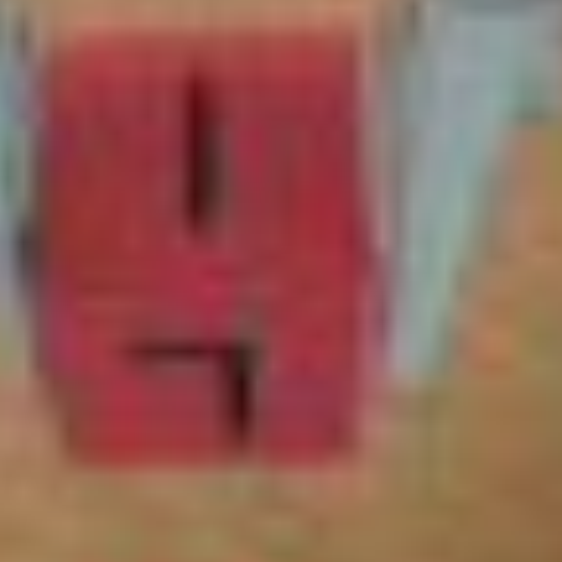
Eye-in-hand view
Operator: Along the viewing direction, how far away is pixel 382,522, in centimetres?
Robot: 37.1 cm
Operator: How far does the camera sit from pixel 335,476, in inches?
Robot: 14.7 in
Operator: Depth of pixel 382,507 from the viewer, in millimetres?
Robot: 372 mm
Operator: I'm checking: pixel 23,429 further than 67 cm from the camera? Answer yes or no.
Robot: no
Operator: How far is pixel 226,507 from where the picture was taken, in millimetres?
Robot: 370 mm
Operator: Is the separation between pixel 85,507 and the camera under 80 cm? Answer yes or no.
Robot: yes
